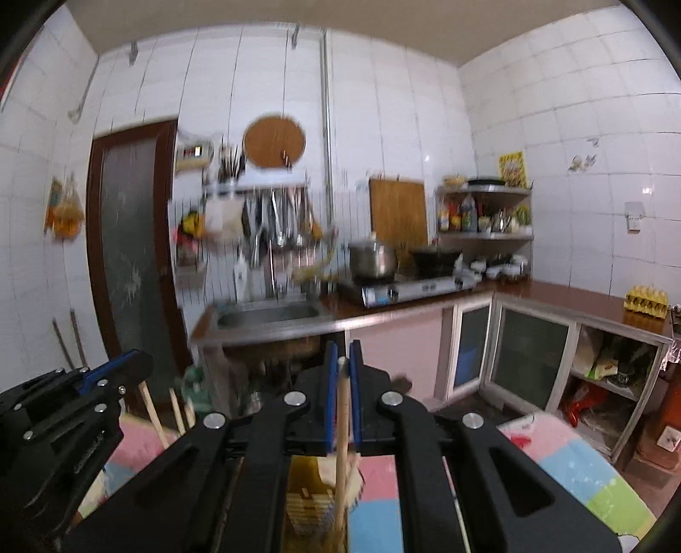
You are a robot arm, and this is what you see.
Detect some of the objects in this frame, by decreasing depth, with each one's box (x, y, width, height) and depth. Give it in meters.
- rectangular wooden cutting board: [369, 179, 59, 90], 1.660 m
- black wok: [410, 245, 51, 33], 1.361 m
- round wooden cutting board: [243, 115, 63, 53], 1.312 m
- silver cooking pot: [349, 233, 49, 46], 1.233 m
- stainless steel sink: [215, 298, 116, 31], 1.137 m
- silver gas stove: [338, 272, 141, 36], 1.121 m

